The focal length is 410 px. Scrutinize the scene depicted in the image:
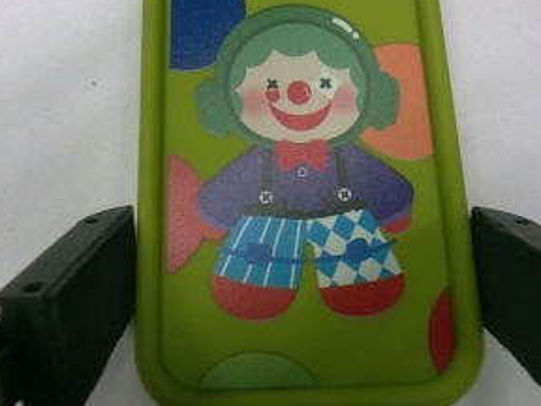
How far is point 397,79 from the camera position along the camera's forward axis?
3.67 inches

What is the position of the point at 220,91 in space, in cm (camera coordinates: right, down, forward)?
(-1.1, -2.5, 9.2)

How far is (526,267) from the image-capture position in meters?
0.072

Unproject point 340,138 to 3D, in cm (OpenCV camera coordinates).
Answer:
(1.5, -1.4, 9.0)

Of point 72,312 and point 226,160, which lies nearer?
point 72,312

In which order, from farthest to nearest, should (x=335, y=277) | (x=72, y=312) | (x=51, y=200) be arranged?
(x=51, y=200) → (x=335, y=277) → (x=72, y=312)

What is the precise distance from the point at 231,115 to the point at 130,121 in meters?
0.037

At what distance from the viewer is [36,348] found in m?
0.061

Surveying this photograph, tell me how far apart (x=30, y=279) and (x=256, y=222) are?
4.3cm

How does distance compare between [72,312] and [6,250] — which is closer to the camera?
[72,312]

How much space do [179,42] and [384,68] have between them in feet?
0.157

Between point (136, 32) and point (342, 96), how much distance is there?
67 millimetres

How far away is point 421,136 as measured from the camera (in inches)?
3.60

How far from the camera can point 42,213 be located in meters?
0.107

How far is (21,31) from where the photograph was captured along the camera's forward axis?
0.384 ft

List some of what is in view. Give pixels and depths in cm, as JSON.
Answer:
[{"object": "case", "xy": [301, 190], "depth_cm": 8.8}]

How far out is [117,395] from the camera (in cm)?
9.6

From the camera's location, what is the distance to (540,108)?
11.5cm
